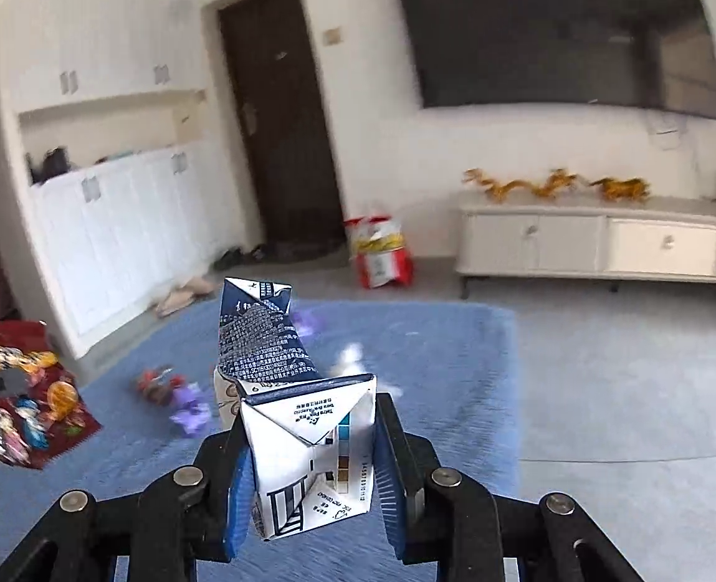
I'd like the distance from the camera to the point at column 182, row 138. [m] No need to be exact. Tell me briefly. Somewhere near 2.6 metres.
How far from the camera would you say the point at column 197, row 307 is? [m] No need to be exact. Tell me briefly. It's 0.7 metres away.
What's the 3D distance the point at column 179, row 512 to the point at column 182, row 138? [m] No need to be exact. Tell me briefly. They're about 3.1 metres apart.
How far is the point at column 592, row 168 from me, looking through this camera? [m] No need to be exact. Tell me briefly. Maybe 1.4 metres.
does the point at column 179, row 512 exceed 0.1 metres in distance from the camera No
